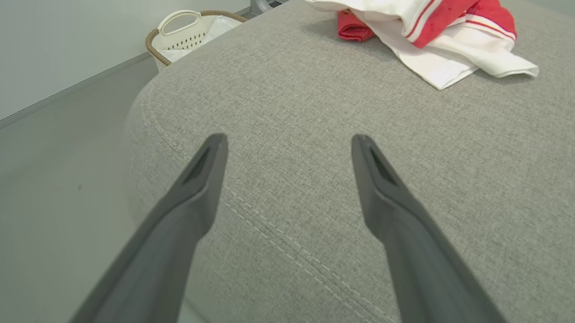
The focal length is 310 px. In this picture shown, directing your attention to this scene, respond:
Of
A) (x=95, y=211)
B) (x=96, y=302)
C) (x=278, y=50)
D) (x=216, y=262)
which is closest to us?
(x=96, y=302)

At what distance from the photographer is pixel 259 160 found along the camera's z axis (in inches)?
8.07

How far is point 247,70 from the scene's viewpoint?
25.1 centimetres

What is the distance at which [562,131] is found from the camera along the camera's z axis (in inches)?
8.54

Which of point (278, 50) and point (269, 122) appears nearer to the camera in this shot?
point (269, 122)

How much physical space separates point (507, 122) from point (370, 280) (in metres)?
0.154

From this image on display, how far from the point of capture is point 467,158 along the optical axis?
20.2 cm

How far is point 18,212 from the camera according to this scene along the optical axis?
465 mm

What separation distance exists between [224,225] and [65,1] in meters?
0.564

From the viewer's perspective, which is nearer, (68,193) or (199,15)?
(68,193)

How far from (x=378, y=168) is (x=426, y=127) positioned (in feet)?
0.479

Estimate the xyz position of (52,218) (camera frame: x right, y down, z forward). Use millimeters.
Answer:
(-358, 87, 465)

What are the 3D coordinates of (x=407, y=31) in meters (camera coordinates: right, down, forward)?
(0.097, -0.105, 0.241)

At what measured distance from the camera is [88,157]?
21.20 inches

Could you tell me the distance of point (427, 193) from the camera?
0.623ft

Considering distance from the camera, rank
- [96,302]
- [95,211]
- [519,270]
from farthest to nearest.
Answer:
[95,211]
[519,270]
[96,302]

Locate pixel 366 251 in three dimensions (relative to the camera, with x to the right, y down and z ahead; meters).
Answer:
(0.043, 0.049, 0.176)

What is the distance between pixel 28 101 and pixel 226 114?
1.801 ft

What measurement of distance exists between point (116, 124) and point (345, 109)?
1.731 feet

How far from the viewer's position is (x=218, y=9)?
783mm

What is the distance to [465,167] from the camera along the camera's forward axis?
0.653 feet

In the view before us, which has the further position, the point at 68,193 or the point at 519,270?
the point at 68,193

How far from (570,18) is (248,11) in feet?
2.476
